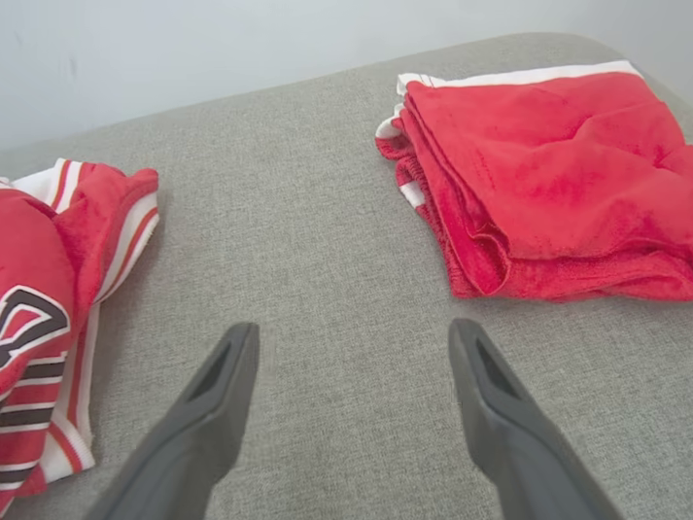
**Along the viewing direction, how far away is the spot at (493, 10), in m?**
0.532 meters from the camera.

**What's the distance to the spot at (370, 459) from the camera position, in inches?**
6.8 inches.

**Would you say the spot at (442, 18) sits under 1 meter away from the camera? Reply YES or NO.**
YES

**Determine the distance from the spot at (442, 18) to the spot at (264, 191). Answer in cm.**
About 35.7 centimeters.

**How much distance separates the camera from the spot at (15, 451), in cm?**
16.5 centimeters, roughly.

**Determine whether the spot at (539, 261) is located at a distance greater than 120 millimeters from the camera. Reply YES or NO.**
YES

